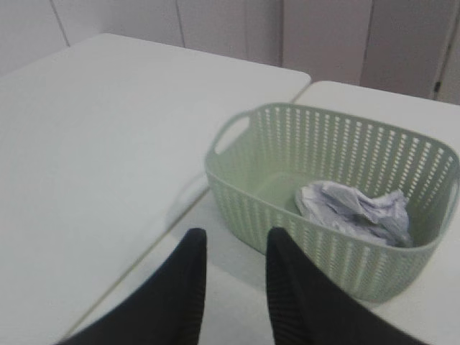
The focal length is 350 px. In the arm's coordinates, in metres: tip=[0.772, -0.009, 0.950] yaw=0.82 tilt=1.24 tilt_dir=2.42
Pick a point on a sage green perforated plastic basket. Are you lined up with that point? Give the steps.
Sage green perforated plastic basket: at (323, 246)
Where the gripper would land if lowered straight down: below the picture
Offset right in the picture ≈ 0.060 m
Offset up in the picture ≈ 0.097 m
Picture right, in the arm's axes = (cos(yaw), sin(yaw)) = (cos(0.82), sin(0.82)) = (0.682, 0.731)
Picture up, in the arm's axes = (-sin(yaw), cos(yaw)) = (-0.731, 0.682)
Move = offset right × picture right + offset up × picture up = 0.060 × (0.682, 0.731) + 0.097 × (-0.731, 0.682) = (-0.030, 0.110) m
New position = tip + move = (0.772, -0.009) + (-0.030, 0.110) = (0.742, 0.101) m
Length of the move = √((-0.030)² + 0.110²) = 0.114 m
Lined up (within 0.02 m)? 0.114 ≥ 0.02, so no
